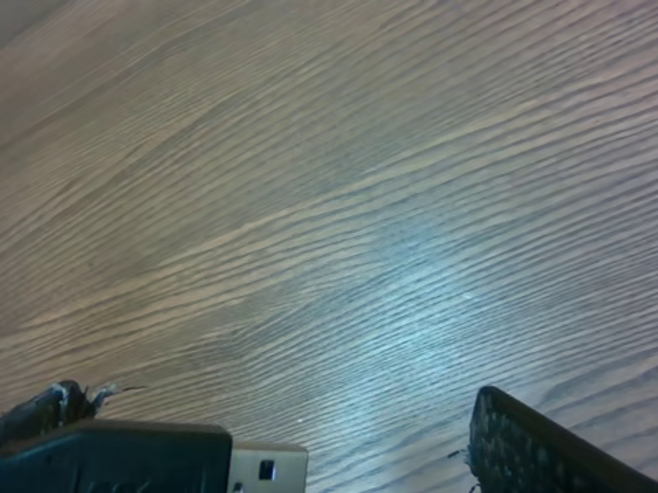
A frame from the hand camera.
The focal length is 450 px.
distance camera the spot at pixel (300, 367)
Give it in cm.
approximately 28.5 centimeters
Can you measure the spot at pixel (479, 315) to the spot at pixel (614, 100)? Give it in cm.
approximately 15.7 centimeters
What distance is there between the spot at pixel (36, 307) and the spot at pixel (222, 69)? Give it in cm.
approximately 26.2 centimeters
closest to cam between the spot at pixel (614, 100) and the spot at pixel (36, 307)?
the spot at pixel (614, 100)
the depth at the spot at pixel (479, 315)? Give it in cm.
approximately 26.8 centimeters
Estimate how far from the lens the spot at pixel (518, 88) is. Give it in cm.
approximately 30.5 centimeters
